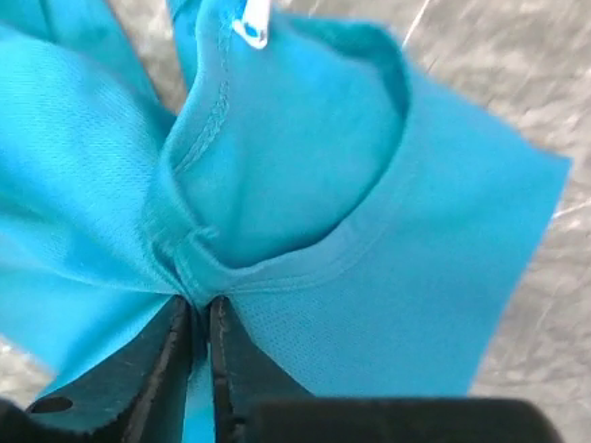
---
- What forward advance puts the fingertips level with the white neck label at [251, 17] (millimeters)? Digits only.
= 98
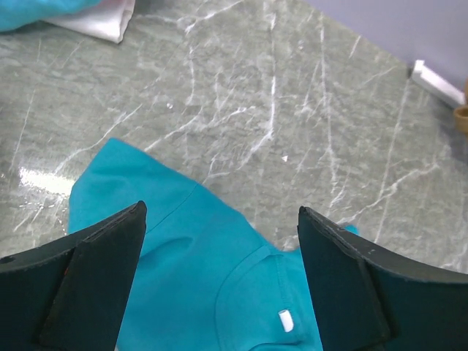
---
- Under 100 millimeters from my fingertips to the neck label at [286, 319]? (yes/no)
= No.
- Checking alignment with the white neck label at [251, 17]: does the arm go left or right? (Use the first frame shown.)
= right
